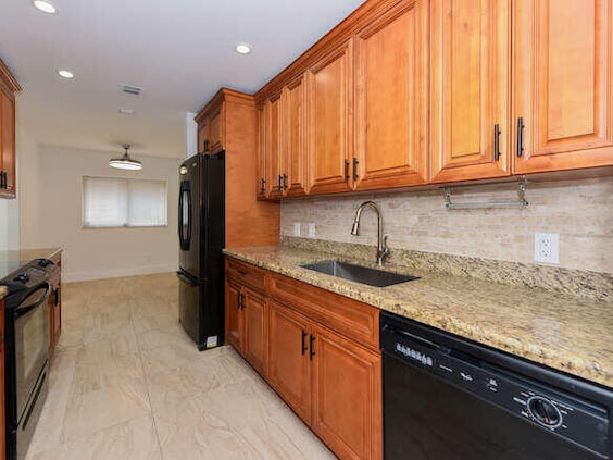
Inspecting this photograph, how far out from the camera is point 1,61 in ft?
7.27

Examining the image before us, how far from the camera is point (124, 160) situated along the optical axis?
185 inches

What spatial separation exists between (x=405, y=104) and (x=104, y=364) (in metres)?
2.87

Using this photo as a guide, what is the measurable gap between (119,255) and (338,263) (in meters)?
5.21

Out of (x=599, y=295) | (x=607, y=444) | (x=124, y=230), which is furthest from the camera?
(x=124, y=230)

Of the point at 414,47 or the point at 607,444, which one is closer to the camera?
the point at 607,444

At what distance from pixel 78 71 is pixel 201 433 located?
2888 millimetres

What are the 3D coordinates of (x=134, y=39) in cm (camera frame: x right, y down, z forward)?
(-118, -130, 204)

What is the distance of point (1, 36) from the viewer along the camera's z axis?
195 cm

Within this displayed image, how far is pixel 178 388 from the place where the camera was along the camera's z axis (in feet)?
6.92

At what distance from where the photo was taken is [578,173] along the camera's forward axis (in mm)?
1165

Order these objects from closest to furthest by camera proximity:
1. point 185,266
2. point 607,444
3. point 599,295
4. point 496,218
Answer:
point 607,444, point 599,295, point 496,218, point 185,266

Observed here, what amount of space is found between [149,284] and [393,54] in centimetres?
513

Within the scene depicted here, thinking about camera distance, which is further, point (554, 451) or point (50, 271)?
point (50, 271)

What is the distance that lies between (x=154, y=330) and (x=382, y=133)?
117 inches

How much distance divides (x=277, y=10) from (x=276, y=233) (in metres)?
1.91

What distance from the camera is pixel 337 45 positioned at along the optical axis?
6.36 feet

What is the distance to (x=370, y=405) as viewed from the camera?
1294 mm

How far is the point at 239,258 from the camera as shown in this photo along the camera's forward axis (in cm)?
241

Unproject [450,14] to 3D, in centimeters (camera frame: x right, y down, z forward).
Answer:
(61, -92, 135)

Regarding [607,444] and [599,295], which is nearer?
[607,444]

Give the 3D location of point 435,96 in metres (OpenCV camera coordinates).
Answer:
(0.58, -0.60, 1.42)

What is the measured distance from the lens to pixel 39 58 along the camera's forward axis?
7.35 ft
